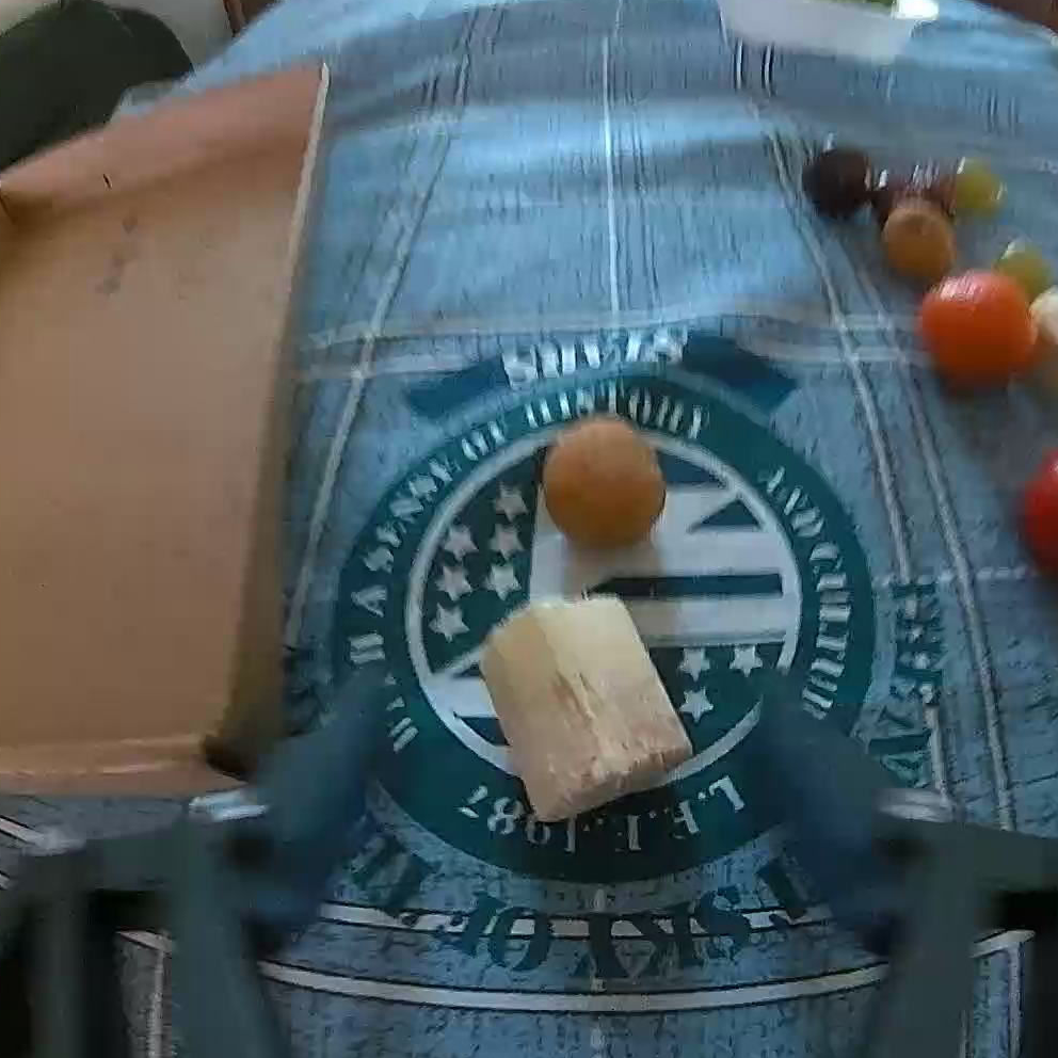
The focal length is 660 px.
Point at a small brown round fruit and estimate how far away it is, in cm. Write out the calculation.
Location: (606, 481)
Opposite edges: (578, 421), (627, 548)
Size in the image = √((627 - 578)² + (548 - 421)²) = 136 px
Actual size ≈ 2.9 cm
Distance from the camera = focal length × actual size / size in the image = 660 × 2.9 / 136 = 14.1 cm
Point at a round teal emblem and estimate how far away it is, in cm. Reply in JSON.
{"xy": [806, 593], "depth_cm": 13.6}
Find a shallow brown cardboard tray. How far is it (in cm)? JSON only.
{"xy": [49, 422], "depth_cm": 16.7}
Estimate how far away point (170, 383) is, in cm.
17.4
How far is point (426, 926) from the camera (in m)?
0.10
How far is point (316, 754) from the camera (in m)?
0.08
